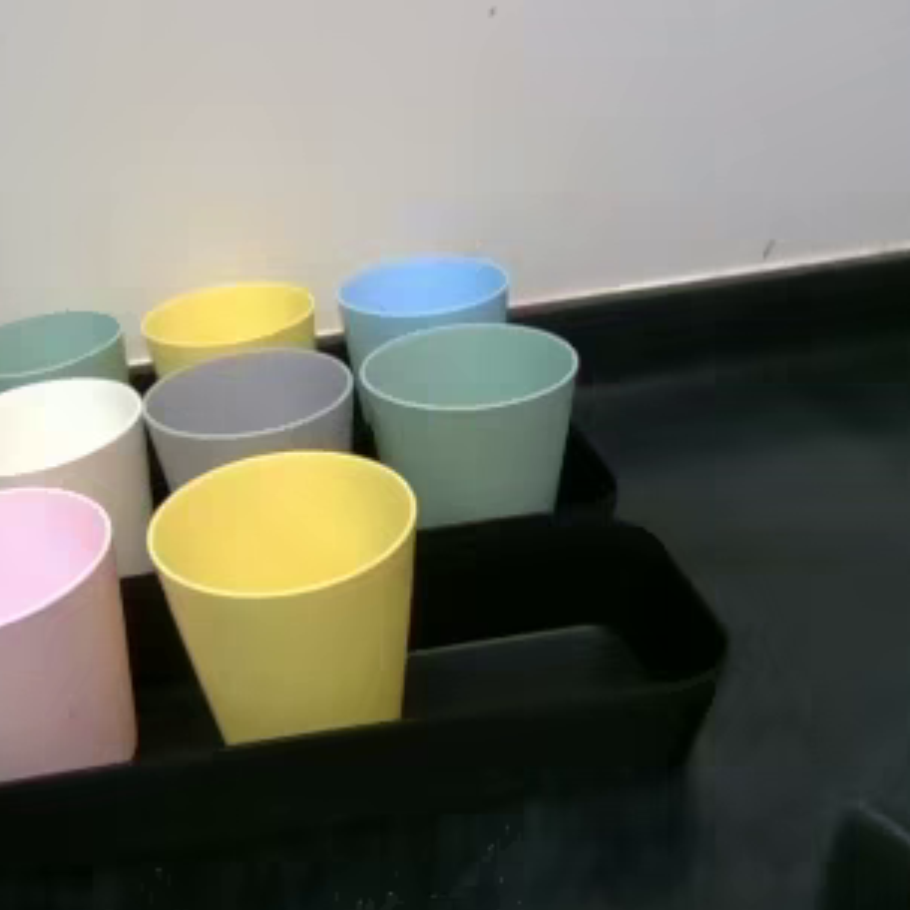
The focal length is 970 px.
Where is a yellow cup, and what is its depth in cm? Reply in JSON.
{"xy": [282, 534], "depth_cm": 29.1}
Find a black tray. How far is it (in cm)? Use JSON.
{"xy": [567, 639], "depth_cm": 33.6}
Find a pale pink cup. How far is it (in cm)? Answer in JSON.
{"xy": [43, 719], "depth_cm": 26.1}
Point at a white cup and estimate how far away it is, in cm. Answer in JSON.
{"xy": [49, 435], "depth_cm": 35.7}
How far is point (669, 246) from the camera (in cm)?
48.0
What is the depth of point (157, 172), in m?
0.433
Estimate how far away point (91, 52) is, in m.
0.406
